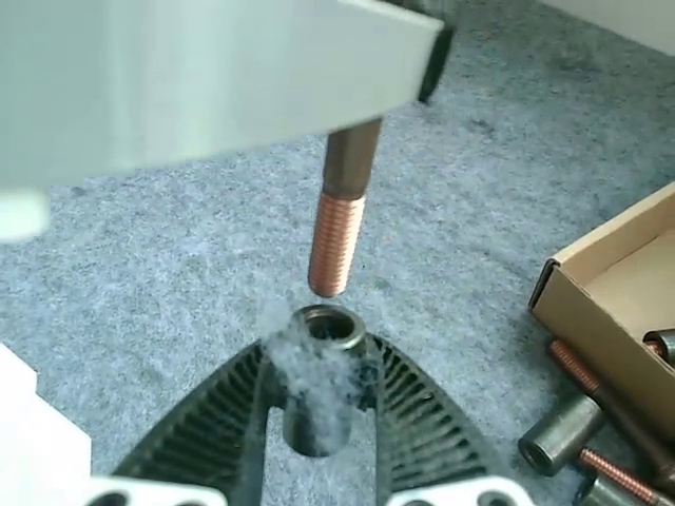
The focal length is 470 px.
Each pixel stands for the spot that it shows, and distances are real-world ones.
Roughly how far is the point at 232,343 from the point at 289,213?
9.1 centimetres

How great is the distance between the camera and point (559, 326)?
0.228 meters

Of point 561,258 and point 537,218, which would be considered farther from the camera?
point 537,218

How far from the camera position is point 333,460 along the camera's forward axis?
7.77 inches

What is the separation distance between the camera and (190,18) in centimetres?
4.5

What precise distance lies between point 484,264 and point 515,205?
5.3 cm

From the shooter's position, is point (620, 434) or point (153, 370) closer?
point (620, 434)

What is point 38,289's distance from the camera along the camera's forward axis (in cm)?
25.5

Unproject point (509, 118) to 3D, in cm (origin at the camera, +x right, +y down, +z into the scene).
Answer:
(11.7, -9.9, 35.0)

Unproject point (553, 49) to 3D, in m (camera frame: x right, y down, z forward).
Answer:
(0.176, -0.178, 0.415)

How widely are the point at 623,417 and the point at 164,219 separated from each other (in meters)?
0.259

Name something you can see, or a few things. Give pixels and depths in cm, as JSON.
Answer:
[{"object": "sleeve", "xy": [330, 328], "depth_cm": 11.7}]

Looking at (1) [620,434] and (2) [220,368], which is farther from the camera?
(1) [620,434]

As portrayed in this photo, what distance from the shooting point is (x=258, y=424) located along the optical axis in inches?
3.62

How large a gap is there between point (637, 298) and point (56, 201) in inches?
13.38

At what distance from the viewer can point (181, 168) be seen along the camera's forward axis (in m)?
0.318

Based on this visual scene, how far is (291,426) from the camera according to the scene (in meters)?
0.109

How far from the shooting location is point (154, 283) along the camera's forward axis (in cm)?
25.7
